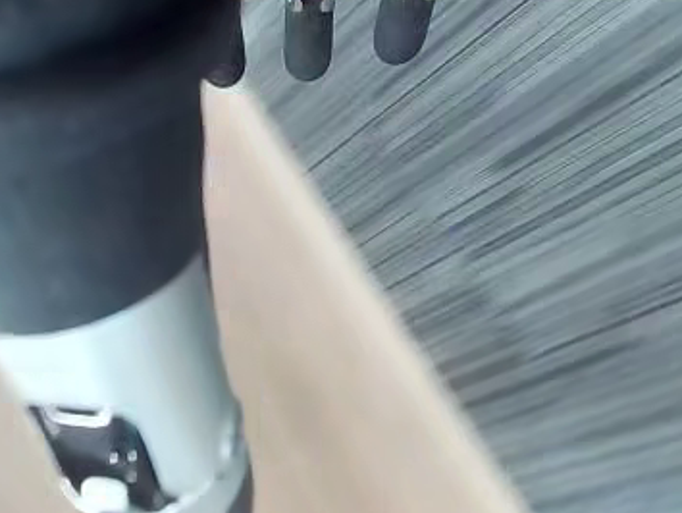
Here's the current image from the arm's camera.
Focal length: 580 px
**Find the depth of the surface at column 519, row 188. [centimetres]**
61.9

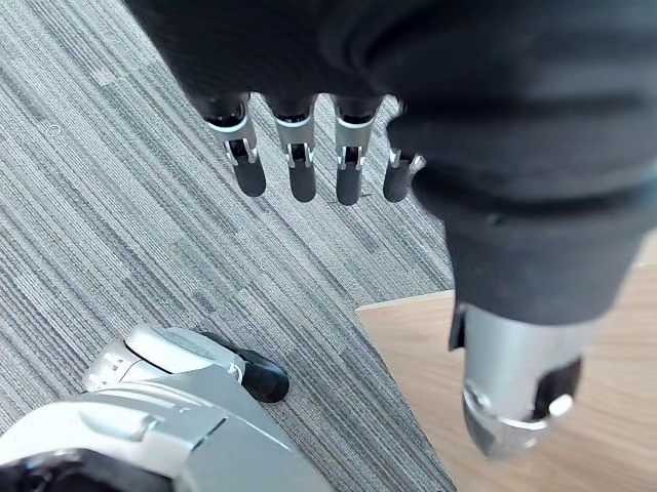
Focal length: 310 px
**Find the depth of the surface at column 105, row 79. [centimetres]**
59.4

